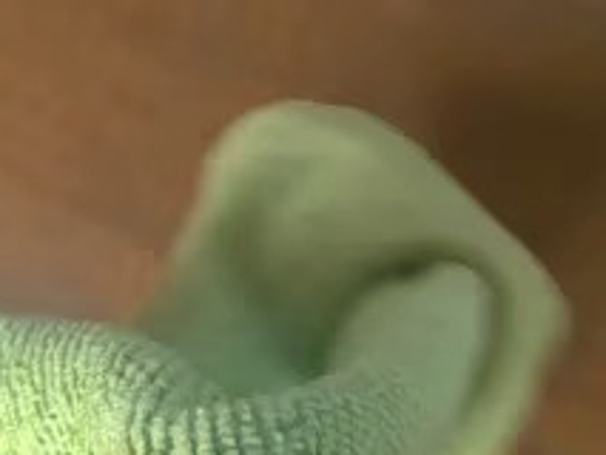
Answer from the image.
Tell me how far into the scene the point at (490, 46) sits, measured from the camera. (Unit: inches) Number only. 16.7
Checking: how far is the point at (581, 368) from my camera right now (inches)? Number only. 15.9
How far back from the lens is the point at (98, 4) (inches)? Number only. 16.8
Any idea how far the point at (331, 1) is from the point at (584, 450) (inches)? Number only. 8.6
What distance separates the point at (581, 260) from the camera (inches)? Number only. 16.2
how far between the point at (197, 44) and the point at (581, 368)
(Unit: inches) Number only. 8.5
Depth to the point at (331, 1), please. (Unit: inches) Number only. 16.8
